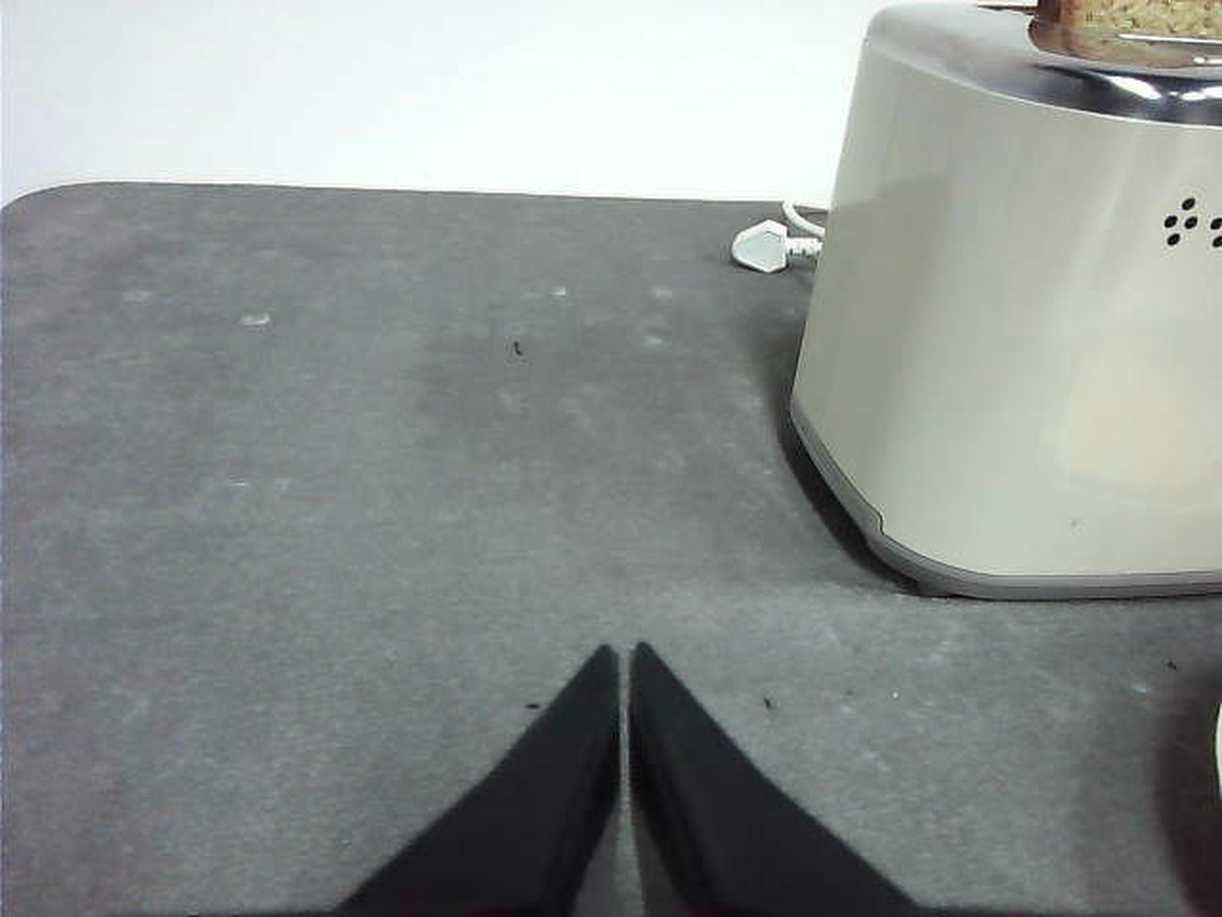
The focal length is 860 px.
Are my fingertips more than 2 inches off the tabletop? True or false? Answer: True.
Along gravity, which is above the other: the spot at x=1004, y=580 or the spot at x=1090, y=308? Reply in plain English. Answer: It's the spot at x=1090, y=308.
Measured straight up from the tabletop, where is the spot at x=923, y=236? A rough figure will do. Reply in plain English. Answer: It's 5 inches up.
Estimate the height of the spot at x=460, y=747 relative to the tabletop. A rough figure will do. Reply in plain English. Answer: Its height is 0 inches.
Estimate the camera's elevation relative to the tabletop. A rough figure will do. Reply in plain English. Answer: The camera is at 8 inches.
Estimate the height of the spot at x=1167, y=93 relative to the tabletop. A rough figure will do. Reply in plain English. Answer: Its height is 7 inches.
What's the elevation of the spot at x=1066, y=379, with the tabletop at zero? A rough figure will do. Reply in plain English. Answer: Its height is 4 inches.
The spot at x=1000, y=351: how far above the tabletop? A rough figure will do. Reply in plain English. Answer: Its height is 4 inches.
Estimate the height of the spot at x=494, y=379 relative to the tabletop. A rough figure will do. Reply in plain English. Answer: Its height is 0 inches.
